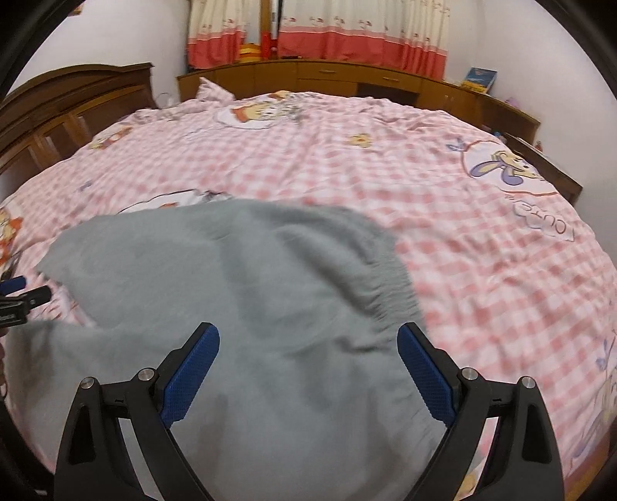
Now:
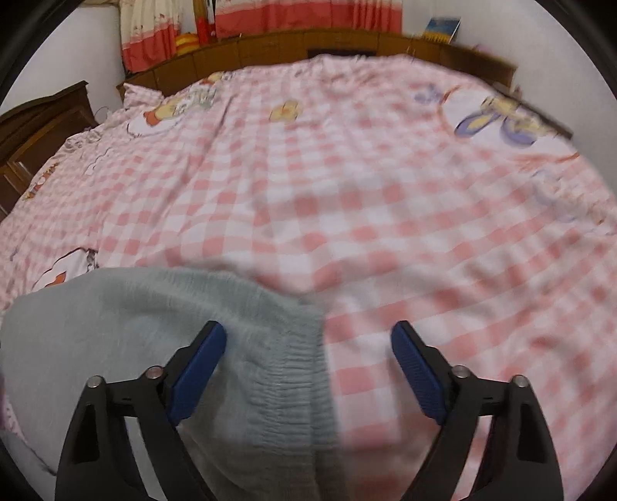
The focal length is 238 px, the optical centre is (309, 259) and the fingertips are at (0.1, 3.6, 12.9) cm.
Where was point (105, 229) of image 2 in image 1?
[235, 179]
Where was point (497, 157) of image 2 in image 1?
[493, 189]
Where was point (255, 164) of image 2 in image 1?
[350, 168]
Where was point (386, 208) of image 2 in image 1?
[424, 205]
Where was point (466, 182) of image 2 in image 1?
[470, 199]
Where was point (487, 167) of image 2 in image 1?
[484, 194]
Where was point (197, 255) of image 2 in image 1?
[328, 203]
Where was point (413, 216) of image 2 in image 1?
[438, 210]
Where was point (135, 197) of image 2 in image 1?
[258, 167]
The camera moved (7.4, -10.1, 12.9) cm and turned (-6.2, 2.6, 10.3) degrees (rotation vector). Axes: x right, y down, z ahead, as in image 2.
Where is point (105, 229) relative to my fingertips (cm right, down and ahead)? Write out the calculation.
In image 1: (235, 179)
Lens distortion: too large to triangulate
Depth by eye ≈ 19.5 cm
Right of the camera ≈ -23.1 cm
Down from the camera ≈ -3.4 cm
Offset = (right, down, depth) - fingertips = (-23.1, -3.4, 19.5) - (0.1, 3.6, 12.9) = (-23.2, -7.0, 6.6) cm
Would closing now pinch that exact spot? no
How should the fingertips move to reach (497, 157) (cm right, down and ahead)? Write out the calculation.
In image 1: (493, 189)
Lens distortion: too large to triangulate
Depth by eye ≈ 18.8 cm
Right of the camera ≈ 21.5 cm
Down from the camera ≈ -11.6 cm
Offset = (right, down, depth) - fingertips = (21.5, -11.6, 18.8) - (0.1, 3.6, 12.9) = (21.4, -15.2, 5.9) cm
Would closing now pinch that exact spot? no
